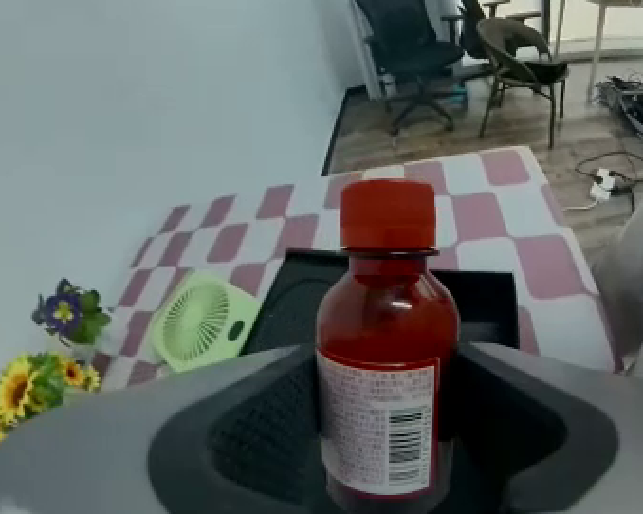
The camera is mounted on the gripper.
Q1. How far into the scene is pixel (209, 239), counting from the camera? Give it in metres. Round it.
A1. About 0.55 m.

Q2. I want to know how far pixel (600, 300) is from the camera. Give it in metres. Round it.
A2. I'd say 0.22 m.

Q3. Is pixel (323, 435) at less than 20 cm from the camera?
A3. yes

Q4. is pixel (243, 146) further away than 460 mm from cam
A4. yes

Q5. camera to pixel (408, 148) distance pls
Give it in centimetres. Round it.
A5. It's roughly 165 cm from the lens.

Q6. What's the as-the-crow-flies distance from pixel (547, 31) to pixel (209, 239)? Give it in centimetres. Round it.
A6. Just about 308 cm.

